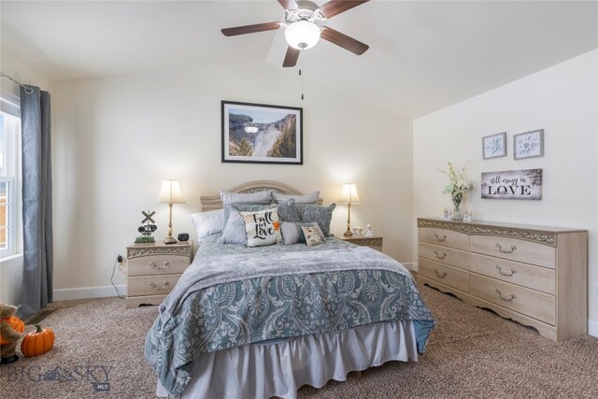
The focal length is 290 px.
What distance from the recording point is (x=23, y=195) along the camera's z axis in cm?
269

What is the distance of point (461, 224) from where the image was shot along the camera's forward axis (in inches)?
124

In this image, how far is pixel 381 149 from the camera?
434cm

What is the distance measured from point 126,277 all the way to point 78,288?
0.63 m

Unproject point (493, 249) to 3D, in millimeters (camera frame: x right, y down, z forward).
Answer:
(1886, 488, 2799)

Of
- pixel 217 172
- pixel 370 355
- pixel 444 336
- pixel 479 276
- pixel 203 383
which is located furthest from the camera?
pixel 217 172

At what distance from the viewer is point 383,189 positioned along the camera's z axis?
4344 millimetres

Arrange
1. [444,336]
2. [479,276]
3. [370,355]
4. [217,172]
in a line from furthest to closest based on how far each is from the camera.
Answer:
[217,172], [479,276], [444,336], [370,355]

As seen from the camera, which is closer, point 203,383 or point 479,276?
point 203,383

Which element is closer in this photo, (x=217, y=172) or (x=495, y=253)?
(x=495, y=253)

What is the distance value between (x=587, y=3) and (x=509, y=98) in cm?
109

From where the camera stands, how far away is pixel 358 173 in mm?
4238

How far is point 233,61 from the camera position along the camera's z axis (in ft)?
12.1

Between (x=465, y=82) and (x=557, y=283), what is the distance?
2176 millimetres

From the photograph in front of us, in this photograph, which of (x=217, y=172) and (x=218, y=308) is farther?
(x=217, y=172)

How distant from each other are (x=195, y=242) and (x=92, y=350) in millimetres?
1569

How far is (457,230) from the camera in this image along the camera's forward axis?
126 inches

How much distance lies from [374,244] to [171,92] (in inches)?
124

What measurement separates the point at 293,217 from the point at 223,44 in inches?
80.7

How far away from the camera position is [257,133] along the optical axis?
12.4 ft

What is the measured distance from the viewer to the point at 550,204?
268 cm

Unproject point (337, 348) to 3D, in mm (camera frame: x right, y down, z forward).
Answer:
(235, 900, 1751)

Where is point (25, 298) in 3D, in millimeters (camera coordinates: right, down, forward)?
(-2560, 928, 2709)
